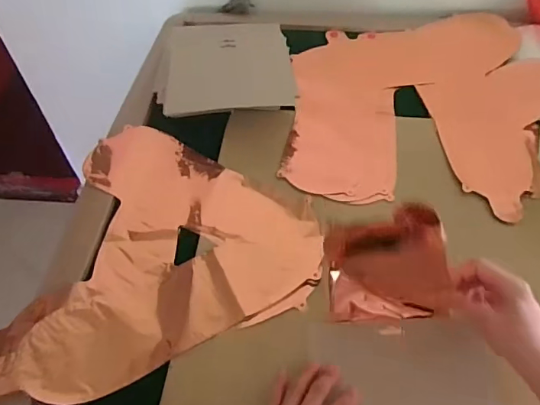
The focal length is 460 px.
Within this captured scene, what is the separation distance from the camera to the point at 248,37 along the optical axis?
764 mm

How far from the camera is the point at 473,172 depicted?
679mm

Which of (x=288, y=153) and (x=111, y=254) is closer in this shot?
(x=111, y=254)

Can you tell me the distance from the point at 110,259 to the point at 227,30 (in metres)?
0.426

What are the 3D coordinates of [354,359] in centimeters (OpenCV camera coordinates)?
(9.5, 17.7, 52.8)

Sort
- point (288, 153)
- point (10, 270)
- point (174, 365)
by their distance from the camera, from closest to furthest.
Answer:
point (174, 365), point (288, 153), point (10, 270)

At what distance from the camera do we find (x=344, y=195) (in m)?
0.646

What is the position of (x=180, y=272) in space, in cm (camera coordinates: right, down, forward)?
(-11.7, 9.0, 59.8)

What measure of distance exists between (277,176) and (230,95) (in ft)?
0.550

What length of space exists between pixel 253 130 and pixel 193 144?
0.323 ft

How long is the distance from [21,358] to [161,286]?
0.174 m

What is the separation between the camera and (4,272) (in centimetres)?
126.3

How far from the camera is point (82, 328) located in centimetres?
54.9

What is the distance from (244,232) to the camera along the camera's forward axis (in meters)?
0.621

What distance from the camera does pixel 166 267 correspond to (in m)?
0.600

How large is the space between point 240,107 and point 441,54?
0.386 meters

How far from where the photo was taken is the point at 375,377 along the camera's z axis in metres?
0.519

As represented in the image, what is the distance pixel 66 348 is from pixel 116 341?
5.6 centimetres

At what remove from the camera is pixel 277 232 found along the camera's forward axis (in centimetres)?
61.7

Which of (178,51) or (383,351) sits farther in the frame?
(178,51)

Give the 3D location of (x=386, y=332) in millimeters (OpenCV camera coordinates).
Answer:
(133, 147, 532)

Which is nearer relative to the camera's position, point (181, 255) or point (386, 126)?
point (181, 255)

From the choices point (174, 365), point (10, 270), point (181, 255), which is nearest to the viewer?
point (174, 365)
